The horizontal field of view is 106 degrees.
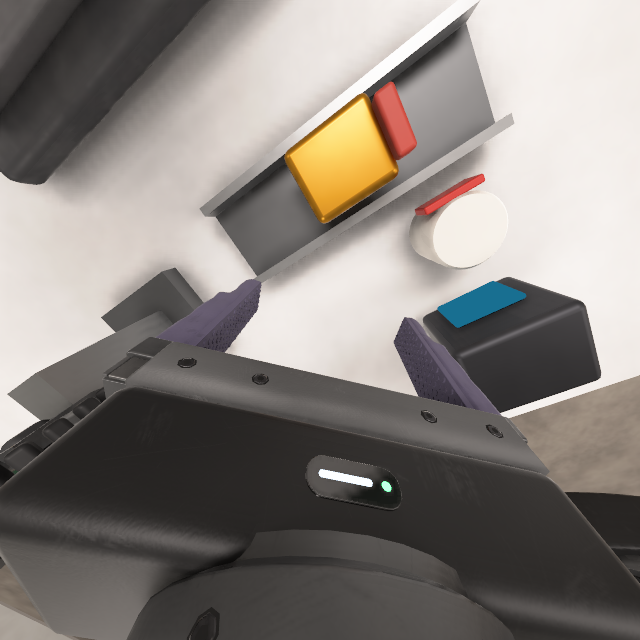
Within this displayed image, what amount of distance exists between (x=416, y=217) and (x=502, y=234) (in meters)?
0.10

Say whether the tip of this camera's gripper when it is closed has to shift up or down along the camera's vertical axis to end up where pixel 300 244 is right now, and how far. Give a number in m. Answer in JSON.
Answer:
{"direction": "up", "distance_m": 0.094}

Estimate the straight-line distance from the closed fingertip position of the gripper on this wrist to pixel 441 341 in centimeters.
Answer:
13.7

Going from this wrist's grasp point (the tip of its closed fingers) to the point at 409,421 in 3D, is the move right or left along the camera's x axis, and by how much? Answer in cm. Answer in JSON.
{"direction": "right", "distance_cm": 1.7}

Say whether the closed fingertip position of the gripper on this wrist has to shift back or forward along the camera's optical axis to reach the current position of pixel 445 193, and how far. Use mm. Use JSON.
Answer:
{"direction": "forward", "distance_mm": 56}

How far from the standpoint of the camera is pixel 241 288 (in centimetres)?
15.5

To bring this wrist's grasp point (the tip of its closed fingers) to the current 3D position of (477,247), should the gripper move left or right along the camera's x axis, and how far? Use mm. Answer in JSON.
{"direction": "right", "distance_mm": 154}

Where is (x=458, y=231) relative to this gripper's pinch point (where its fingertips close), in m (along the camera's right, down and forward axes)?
(0.132, -0.084, 0.055)

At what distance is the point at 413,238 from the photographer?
0.30 m

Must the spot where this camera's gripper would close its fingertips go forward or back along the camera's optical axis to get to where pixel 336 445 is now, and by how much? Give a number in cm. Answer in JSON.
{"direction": "back", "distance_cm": 13.2}

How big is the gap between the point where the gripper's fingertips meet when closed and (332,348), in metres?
0.22

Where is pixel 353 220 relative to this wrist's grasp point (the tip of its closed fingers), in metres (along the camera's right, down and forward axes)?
(0.030, -0.109, 0.088)

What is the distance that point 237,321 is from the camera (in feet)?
0.46

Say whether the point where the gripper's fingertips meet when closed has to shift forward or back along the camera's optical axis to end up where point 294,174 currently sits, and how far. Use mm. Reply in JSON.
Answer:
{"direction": "forward", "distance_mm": 45}

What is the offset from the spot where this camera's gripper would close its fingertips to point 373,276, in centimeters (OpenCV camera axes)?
(6.9, -5.8, 15.9)

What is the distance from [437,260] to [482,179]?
0.262ft

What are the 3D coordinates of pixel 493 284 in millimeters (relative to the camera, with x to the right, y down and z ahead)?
(194, -40, 267)

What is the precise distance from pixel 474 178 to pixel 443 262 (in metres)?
0.08

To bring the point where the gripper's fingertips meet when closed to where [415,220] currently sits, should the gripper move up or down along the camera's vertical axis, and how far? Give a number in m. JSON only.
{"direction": "up", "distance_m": 0.119}

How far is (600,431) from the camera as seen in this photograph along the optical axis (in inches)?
54.66
